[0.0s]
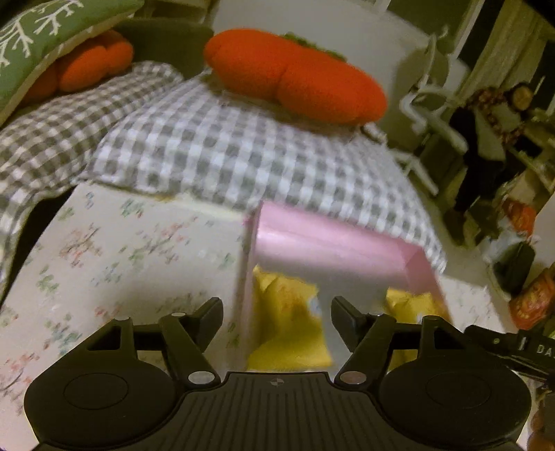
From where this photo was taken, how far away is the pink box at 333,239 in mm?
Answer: ~341 millimeters
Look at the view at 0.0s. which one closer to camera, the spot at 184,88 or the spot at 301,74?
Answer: the spot at 301,74
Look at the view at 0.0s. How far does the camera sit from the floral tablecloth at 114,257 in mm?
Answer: ~222 millimeters
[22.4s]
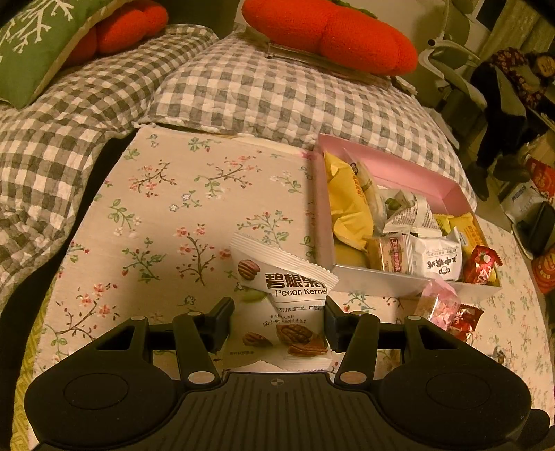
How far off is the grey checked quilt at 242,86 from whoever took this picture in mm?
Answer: ~299 millimeters
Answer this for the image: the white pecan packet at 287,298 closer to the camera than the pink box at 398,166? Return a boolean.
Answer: true
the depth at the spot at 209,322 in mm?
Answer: ~105 millimeters
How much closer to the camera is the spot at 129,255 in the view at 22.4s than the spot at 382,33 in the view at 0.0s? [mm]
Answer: 1164 millimeters
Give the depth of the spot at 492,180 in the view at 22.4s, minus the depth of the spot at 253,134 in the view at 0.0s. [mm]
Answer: 1029 millimeters
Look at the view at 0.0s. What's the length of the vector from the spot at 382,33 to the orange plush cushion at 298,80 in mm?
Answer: ~1849 millimeters
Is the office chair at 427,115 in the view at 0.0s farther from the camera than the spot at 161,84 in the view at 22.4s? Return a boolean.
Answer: true
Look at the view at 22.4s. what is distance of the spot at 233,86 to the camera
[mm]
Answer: ~297 millimeters
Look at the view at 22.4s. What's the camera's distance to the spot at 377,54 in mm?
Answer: ~324 millimeters
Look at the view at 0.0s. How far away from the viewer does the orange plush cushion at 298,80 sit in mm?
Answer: ~324 millimeters
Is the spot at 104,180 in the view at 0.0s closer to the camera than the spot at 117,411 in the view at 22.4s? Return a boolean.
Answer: false
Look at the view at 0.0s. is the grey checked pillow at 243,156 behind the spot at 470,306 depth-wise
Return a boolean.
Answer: false
